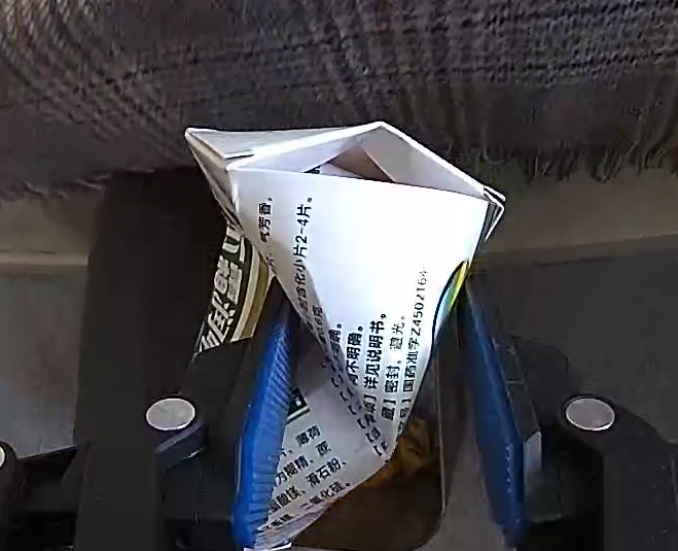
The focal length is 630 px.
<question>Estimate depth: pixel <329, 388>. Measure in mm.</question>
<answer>about 118 mm</answer>
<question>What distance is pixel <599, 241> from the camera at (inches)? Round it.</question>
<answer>about 17 in</answer>
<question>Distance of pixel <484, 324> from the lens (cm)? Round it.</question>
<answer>about 10 cm</answer>
